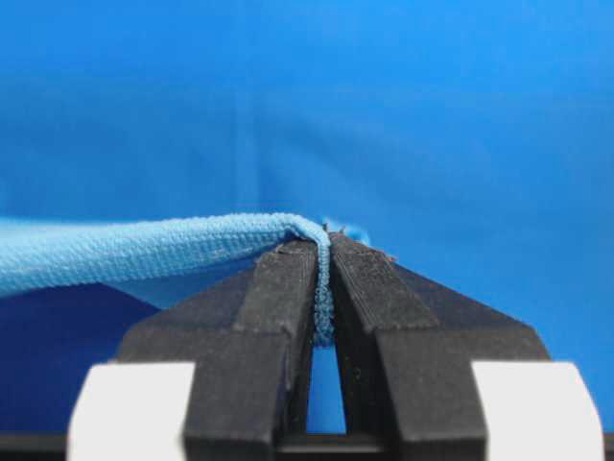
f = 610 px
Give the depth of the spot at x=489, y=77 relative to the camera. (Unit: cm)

roughly 33 cm

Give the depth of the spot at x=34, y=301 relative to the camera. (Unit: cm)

roughly 25 cm

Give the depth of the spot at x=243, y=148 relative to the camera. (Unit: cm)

roughly 29 cm

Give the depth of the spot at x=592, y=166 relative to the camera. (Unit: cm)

roughly 31 cm

